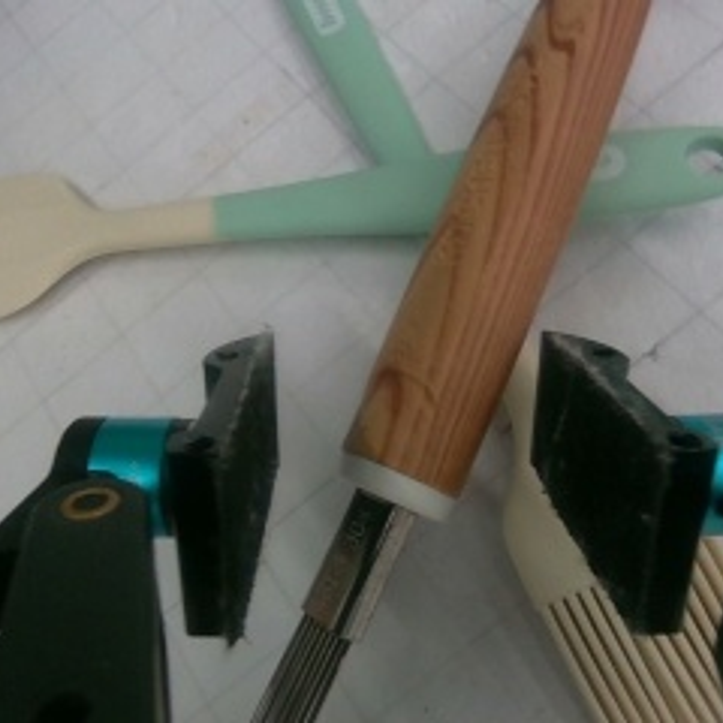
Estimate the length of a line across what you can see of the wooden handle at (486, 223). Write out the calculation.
True size ≈ 1.8 cm
Endpoints: (447, 207), (555, 252)
Apparent size = √((555 - 447)² + (252 - 207)²) = 117 px
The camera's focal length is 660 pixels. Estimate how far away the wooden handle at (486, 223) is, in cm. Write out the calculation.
Distance = focal length · true size / apparent size = 660 · 1.8 / 117 = 10.2 cm
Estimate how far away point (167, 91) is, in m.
0.172
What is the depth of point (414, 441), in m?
0.093
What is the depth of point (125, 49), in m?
0.181
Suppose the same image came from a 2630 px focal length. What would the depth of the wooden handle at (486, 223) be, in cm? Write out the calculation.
Distance = focal length · true size / apparent size = 2630 · 1.8 / 117 = 40.5 cm
